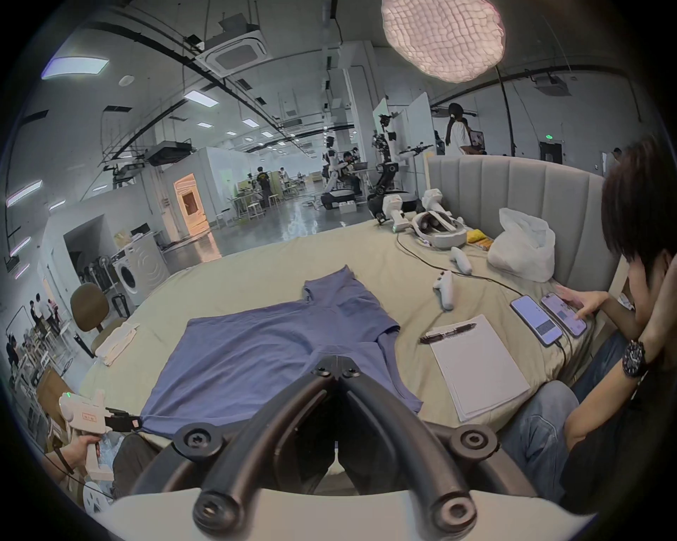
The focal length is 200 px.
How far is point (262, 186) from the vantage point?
239.16 inches

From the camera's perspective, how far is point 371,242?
898mm

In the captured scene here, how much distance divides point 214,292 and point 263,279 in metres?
0.24

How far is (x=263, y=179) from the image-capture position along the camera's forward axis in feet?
19.80

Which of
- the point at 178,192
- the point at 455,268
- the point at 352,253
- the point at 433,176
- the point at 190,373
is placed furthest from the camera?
the point at 178,192

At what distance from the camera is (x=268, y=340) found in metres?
0.47

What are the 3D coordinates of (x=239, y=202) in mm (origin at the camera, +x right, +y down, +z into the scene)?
(-3285, -2276, 5891)

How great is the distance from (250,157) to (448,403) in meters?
8.01

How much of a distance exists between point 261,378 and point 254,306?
0.30m

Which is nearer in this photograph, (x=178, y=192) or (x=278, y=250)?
(x=278, y=250)

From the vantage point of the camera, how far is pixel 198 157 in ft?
16.40

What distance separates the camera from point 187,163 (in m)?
4.99

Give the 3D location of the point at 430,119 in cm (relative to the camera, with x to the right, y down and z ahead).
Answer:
(119.6, -198.0, 195.0)

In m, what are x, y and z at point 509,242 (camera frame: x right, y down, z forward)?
(0.557, -0.092, 0.494)

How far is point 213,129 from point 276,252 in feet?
25.00

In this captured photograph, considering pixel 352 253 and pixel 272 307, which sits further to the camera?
pixel 352 253

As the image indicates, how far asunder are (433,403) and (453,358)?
4.11 inches

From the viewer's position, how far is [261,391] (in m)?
0.33

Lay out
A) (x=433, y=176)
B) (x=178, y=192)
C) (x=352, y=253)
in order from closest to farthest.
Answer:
(x=352, y=253), (x=433, y=176), (x=178, y=192)

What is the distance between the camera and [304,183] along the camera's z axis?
6.46 m

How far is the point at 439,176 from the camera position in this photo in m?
0.96

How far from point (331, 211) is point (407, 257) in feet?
11.40

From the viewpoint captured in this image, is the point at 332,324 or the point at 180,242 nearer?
the point at 332,324
